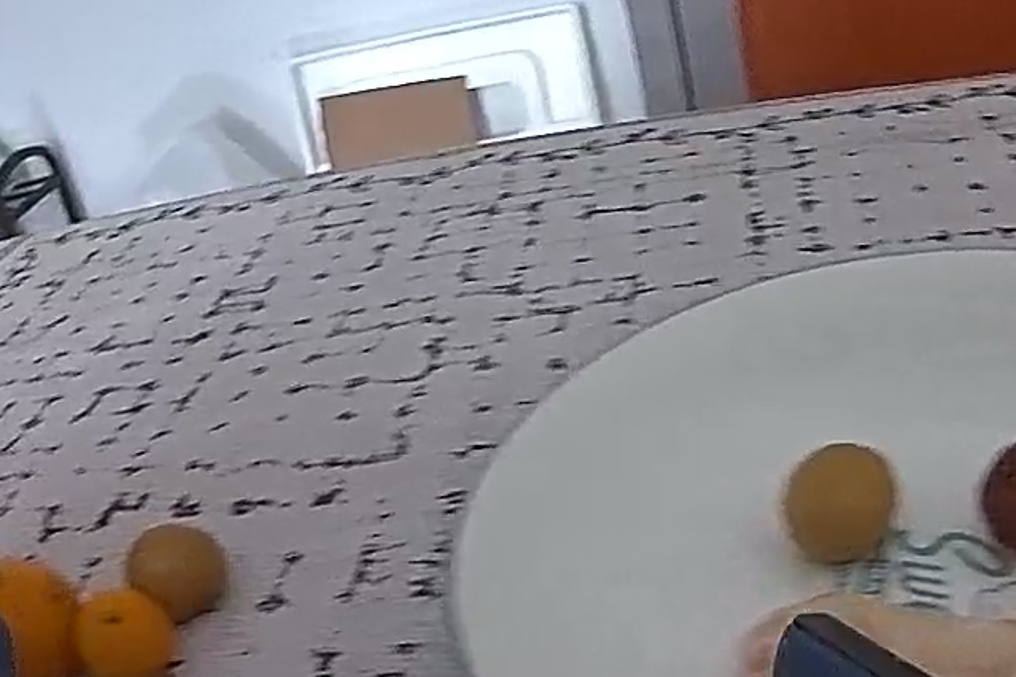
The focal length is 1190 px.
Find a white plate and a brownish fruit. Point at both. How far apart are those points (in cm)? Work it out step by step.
White plate: at (624, 545), depth ~ 26.2 cm
Brownish fruit: at (182, 566), depth ~ 30.3 cm
Gap across the image ~ 10.8 cm
Depth gap = 30.3 - 26.2 = 4.1 cm
Distance = sqrt(gap across the image**2 + depth gap**2) = sqrt(10.8**2 + 4.1**2) = 11.6 cm
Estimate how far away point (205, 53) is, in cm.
189.7
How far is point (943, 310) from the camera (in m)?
0.29
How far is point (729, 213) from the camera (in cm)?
43.8
